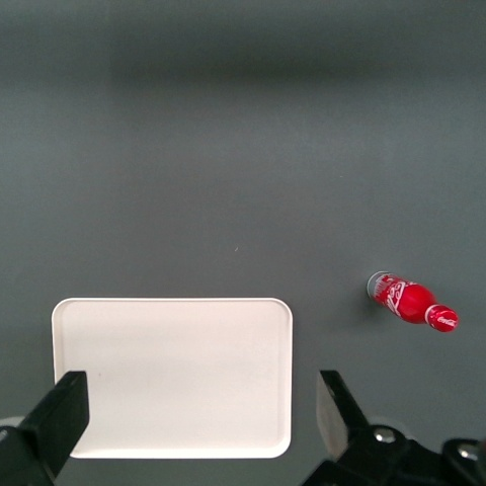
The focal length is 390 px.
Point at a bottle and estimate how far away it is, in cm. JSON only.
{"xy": [411, 302], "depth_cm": 48.1}
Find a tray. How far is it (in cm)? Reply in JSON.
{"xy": [173, 345], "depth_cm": 62.3}
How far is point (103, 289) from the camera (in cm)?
61.7
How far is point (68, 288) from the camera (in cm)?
61.6
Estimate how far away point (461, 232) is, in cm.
60.9
